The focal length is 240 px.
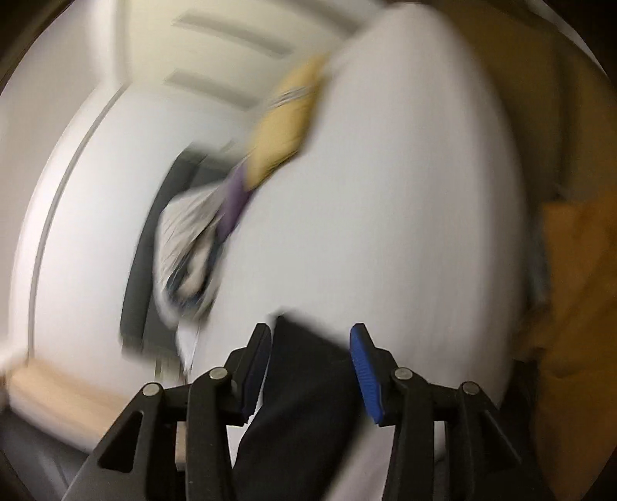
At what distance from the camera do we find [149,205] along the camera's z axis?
79.40 inches

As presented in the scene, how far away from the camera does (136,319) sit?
6.099 ft

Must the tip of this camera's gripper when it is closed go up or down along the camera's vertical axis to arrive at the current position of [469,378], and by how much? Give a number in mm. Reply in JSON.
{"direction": "down", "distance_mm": 39}

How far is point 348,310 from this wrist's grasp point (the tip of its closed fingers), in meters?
0.139

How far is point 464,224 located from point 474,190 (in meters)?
0.034

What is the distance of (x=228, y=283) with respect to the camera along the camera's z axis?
0.927 metres

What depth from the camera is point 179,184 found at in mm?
2072

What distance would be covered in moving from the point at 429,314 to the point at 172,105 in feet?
10.763

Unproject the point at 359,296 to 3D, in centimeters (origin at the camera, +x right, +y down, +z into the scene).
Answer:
(5.4, 3.0, 25.2)

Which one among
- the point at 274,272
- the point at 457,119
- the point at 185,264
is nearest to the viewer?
the point at 457,119

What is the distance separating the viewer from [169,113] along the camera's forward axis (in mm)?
2047

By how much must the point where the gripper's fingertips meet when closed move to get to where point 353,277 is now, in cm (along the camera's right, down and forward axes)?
(4.9, -2.6, 14.2)

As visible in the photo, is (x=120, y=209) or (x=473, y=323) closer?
(x=473, y=323)

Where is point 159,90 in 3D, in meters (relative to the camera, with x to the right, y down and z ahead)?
(-1.842, -2.182, 1.887)

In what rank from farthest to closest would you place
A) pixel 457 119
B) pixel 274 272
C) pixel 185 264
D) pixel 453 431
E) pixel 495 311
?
1. pixel 185 264
2. pixel 274 272
3. pixel 457 119
4. pixel 495 311
5. pixel 453 431

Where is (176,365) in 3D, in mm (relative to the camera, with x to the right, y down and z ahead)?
(-1319, 969, 1959)

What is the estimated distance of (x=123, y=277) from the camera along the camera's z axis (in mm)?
1883

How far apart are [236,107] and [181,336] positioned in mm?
2532

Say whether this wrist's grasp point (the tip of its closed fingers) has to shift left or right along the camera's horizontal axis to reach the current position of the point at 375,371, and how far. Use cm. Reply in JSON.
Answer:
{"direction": "right", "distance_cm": 2.4}

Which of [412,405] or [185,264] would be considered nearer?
[412,405]

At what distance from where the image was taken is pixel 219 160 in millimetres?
2231

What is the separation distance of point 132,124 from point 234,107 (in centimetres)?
127.7

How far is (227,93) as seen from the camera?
204.4 cm

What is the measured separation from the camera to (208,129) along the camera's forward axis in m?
2.315

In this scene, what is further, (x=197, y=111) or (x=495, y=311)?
(x=197, y=111)

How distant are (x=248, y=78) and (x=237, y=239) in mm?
2012

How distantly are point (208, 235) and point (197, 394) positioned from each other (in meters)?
1.390
